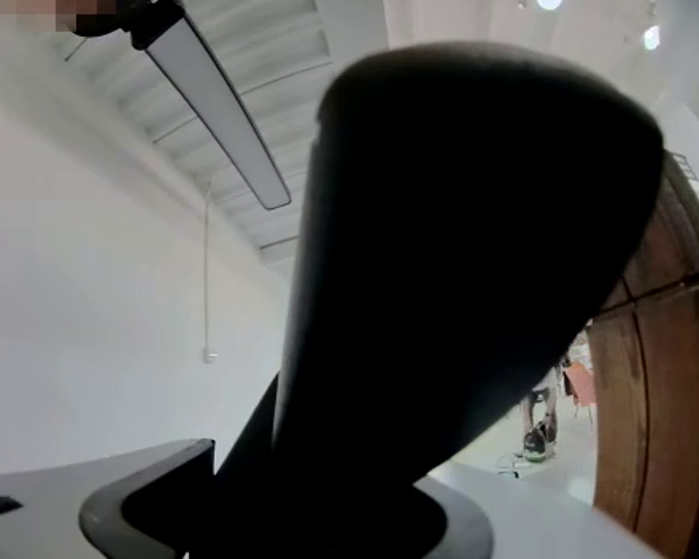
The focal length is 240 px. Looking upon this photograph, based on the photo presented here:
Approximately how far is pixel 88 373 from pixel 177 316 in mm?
605

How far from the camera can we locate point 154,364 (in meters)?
0.817

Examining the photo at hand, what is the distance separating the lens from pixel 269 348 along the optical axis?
2.209 meters

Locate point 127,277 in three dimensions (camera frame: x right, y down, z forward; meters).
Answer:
(-0.974, -0.055, 0.797)

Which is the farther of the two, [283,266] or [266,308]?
[283,266]

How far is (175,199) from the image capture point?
130.6 centimetres

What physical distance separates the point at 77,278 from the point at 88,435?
58.8cm

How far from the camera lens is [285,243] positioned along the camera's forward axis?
8.703 feet

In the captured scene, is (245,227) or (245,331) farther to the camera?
(245,227)

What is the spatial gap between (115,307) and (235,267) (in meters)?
1.274

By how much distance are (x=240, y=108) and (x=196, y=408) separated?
1.530 metres

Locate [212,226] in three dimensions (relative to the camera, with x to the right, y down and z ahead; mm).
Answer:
(-1054, -461, 1706)

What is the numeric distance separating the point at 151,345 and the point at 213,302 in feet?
2.157

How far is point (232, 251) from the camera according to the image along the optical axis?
195.7cm

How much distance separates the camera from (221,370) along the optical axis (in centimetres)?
134.3

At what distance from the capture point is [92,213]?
0.660 meters

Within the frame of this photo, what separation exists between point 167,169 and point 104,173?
1.893 ft

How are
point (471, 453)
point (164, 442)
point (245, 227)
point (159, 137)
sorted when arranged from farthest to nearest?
point (471, 453) → point (245, 227) → point (159, 137) → point (164, 442)

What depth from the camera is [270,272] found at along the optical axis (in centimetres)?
281.4

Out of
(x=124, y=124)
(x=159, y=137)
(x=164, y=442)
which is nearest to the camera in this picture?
(x=164, y=442)

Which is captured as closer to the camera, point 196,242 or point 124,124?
point 124,124

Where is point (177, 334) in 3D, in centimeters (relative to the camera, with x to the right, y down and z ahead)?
(-90.2, 26.7, 103.1)

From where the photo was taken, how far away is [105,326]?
615 mm
